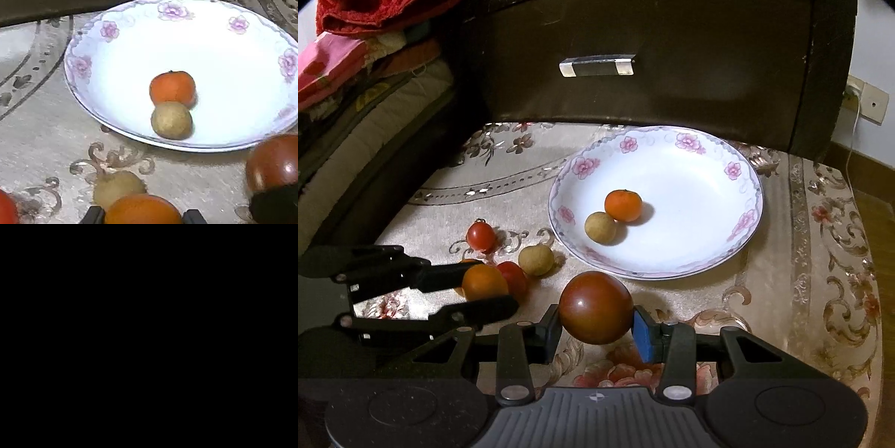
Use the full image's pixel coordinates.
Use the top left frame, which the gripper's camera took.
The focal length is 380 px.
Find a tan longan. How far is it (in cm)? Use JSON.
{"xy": [171, 121], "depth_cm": 22.8}
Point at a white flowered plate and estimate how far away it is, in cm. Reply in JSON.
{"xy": [268, 39], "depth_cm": 29.6}
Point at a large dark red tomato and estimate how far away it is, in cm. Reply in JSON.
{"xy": [286, 162], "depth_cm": 16.3}
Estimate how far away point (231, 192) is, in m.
0.22
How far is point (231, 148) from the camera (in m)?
0.20
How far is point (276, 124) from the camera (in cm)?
23.3
